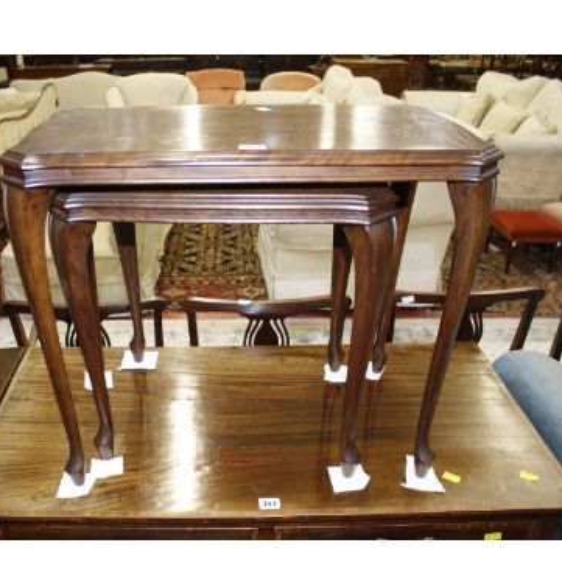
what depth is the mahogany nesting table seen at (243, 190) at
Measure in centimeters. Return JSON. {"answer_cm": 91.5}
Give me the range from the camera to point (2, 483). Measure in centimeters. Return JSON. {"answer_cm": 106.1}
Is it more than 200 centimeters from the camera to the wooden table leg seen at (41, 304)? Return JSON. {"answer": false}
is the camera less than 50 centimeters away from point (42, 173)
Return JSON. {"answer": false}
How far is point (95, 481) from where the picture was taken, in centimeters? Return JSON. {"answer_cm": 106.6}
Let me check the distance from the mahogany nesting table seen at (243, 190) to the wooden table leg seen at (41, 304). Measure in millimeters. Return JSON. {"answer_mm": 301}
